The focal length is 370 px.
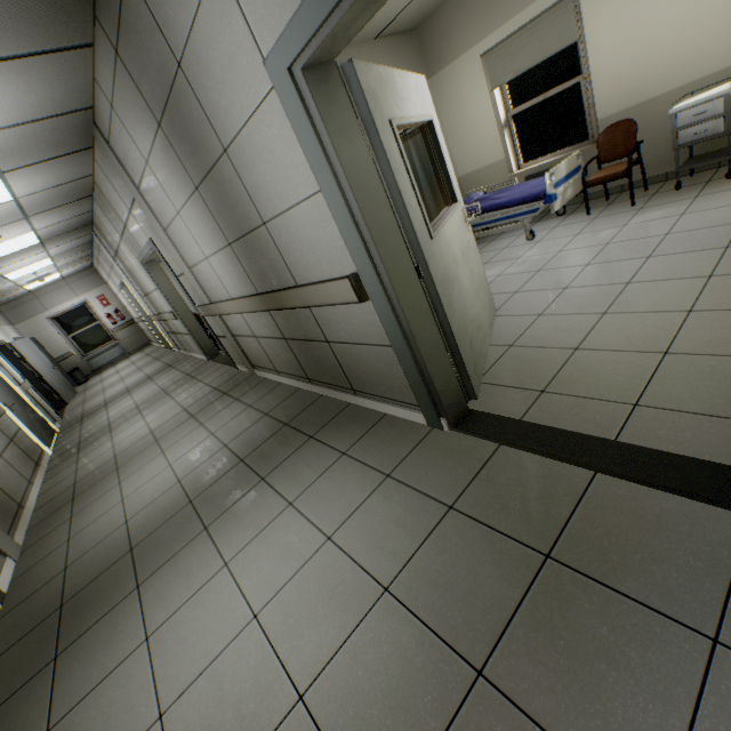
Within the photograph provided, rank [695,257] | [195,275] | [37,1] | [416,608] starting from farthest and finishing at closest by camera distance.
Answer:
[195,275] → [695,257] → [37,1] → [416,608]

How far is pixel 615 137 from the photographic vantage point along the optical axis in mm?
4668

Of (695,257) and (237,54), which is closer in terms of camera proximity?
(237,54)

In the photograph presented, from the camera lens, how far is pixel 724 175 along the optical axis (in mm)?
3930

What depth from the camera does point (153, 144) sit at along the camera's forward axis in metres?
3.13

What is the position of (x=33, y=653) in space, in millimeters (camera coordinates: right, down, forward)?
(-2066, 1795, 2275)

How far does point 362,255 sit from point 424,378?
828 mm

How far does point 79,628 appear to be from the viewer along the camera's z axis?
2.29 m

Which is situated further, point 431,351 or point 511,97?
point 511,97

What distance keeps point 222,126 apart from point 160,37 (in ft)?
1.92

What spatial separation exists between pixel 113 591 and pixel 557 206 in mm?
5823

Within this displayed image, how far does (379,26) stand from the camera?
505 cm

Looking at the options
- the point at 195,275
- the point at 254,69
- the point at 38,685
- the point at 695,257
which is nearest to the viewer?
the point at 254,69

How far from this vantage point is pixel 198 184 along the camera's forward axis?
2967 millimetres

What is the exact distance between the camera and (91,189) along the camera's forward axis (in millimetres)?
5703

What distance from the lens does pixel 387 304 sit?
2.05 meters

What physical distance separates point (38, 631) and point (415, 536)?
2679 millimetres

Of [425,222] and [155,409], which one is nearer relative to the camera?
[425,222]

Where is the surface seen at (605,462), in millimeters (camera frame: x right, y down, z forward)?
(1115, 447, 1694)

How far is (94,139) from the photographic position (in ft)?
14.0

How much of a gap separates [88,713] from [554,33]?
300 inches

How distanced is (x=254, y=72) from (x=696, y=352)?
278 centimetres

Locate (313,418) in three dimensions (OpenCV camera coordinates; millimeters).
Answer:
(-475, 486, 3344)
